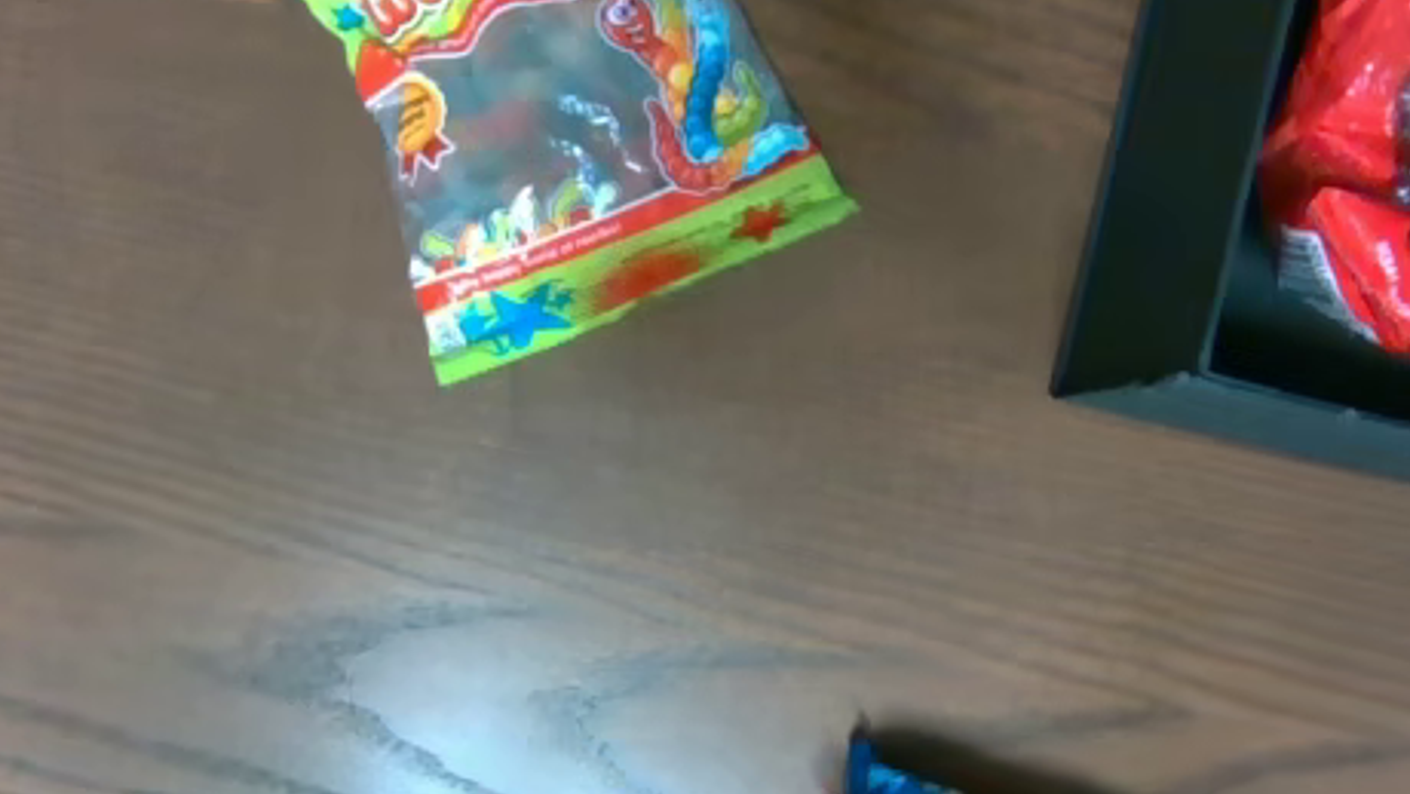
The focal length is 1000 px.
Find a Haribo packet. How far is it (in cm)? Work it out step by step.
Pixel: (608, 167)
Endpoints: (390, 159), (739, 17)
Size in the image = √((739 − 390)² + (159 − 17)²) = 377 px
Real size ≈ 11.6 cm
Distance from the camera = focal length × real size / size in the image = 1000 × 11.6 / 377 = 30.8 cm
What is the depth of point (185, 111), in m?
0.33
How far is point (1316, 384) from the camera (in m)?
0.33
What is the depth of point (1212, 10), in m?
0.29
